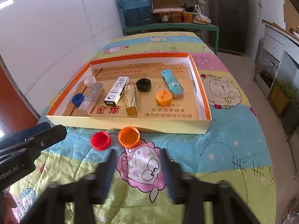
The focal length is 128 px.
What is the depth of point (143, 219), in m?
0.11
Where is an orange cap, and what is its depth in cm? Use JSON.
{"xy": [129, 137], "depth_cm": 18.6}
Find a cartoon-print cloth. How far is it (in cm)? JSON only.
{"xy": [224, 144], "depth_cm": 15.5}
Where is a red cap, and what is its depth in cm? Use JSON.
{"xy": [100, 137], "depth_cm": 18.9}
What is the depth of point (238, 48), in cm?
138.2
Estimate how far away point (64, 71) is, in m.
0.36
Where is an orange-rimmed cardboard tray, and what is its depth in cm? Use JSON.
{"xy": [201, 94], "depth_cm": 19.9}
